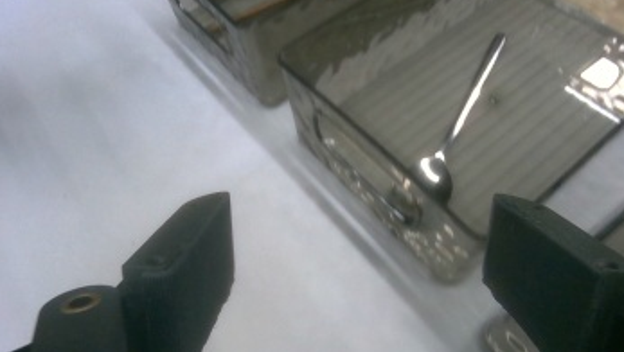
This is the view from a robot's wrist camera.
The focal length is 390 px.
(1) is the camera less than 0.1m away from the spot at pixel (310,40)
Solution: No.
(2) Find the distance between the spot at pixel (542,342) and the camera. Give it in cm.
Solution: Roughly 7.7cm.
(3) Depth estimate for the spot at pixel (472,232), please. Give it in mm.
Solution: Roughly 159mm.
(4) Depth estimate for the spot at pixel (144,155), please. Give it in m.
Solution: Roughly 0.293m.
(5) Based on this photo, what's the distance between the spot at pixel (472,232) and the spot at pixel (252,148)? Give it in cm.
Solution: Roughly 17.4cm.
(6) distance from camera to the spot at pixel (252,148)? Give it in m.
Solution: Roughly 0.287m.
